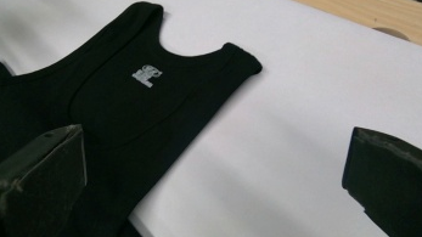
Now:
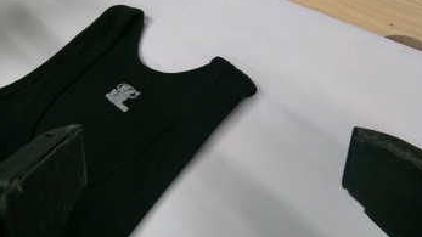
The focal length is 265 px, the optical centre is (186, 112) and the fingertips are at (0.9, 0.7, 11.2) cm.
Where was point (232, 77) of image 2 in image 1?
[241, 59]
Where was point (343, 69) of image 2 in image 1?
[334, 52]
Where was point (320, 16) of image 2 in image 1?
[314, 11]
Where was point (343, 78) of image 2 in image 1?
[335, 59]
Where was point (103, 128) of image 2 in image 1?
[131, 100]
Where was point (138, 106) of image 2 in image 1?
[160, 82]
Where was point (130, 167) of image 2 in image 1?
[156, 130]
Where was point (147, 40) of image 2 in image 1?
[167, 30]
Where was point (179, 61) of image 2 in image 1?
[195, 46]
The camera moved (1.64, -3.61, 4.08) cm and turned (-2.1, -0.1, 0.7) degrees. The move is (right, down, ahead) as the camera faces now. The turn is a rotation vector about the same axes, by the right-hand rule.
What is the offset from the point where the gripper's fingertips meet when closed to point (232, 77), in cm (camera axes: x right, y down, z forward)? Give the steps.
Same point in image 1: (241, 59)
Lens distortion: small
Without the rotation = (241, 59) rotated by (2.1, 0.1, -0.7) degrees = (241, 48)
Disparity in y = 48 - 77 = -29 px
Pixels from centre = 48 - 112 = -64 px
Depth = (focal length · move down - pixels from centre · move ahead) / disparity = (265 · (-3.61) - (-64) · 4.08) / (-29) = (-956.65 - (-261.12)) / (-29) = -695.53 / (-29) = 24.0 cm
Right of the camera = (x - centre x) · depth / focal length = (232 - 186) · 24.0 / 265 = 4.2 cm
Down from the camera = (y - centre y) · depth / focal length = (77 - 112) · 24.0 / 265 = -3.2 cm
From the fingertips = (right, down, depth) - fingertips = (4.2, -3.2, 24.0) - (0.9, 0.7, 11.2) = (3.3, -3.9, 12.8) cm
Between the fingers? no
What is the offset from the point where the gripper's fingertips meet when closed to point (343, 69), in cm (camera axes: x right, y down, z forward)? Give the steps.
Same point in image 1: (334, 52)
Lens distortion: small
Without the rotation = (334, 52) rotated by (2.1, 0.1, -0.7) degrees = (335, 40)
Disparity in y = 40 - 69 = -29 px
Pixels from centre = 40 - 112 = -72 px
Depth = (focal length · move down - pixels from centre · move ahead) / disparity = (265 · (-3.61) - (-72) · 4.08) / (-29) = (-956.65 - (-293.76)) / (-29) = -662.89 / (-29) = 22.9 cm
Right of the camera = (x - centre x) · depth / focal length = (343 - 186) · 22.9 / 265 = 13.6 cm
Down from the camera = (y - centre y) · depth / focal length = (69 - 112) · 22.9 / 265 = -3.7 cm
From the fingertips = (right, down, depth) - fingertips = (13.6, -3.7, 22.9) - (0.9, 0.7, 11.2) = (12.7, -4.4, 11.7) cm
Between the fingers? no
